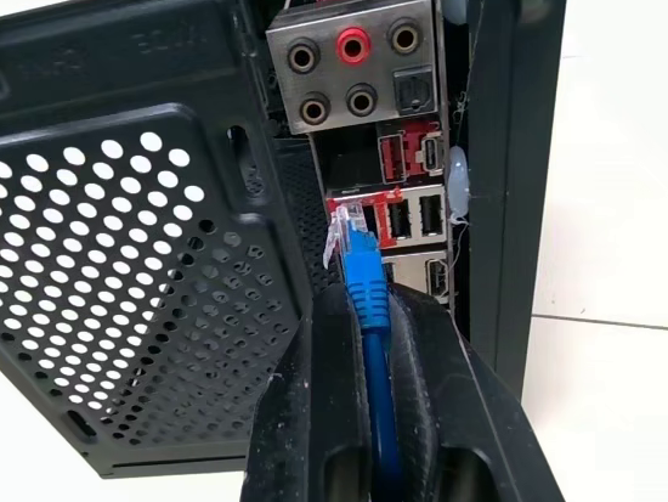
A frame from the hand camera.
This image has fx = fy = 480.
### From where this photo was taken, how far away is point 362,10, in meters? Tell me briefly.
Point 362,10 appears at a camera distance of 0.103 m.

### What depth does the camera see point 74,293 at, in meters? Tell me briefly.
Point 74,293 appears at a camera distance of 0.147 m.

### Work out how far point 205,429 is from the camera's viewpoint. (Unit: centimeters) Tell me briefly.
The z-distance from the camera to point 205,429 is 19.3 cm.

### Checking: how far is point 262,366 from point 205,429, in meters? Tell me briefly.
Between point 262,366 and point 205,429, the distance is 0.047 m.

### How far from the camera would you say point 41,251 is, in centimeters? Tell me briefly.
From where the picture was taken, point 41,251 is about 13.7 cm away.

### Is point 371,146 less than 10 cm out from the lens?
no

